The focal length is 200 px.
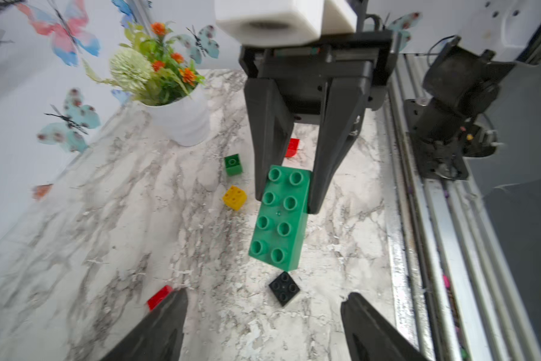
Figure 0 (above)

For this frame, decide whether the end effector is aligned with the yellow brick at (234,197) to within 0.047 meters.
No.
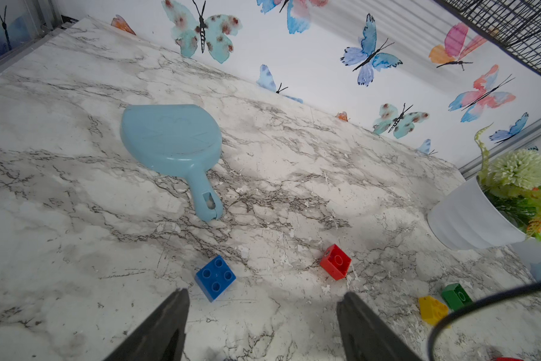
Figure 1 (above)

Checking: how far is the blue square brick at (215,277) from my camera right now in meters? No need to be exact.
0.22 meters.
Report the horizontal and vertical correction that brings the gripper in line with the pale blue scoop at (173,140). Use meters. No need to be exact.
0.12 meters left and 0.01 meters up.
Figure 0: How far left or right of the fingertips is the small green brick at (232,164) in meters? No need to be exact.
0.06 meters left.
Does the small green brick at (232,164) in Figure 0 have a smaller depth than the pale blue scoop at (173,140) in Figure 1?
No.
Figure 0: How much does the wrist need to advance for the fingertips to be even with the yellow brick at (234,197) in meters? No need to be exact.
0.25 meters.
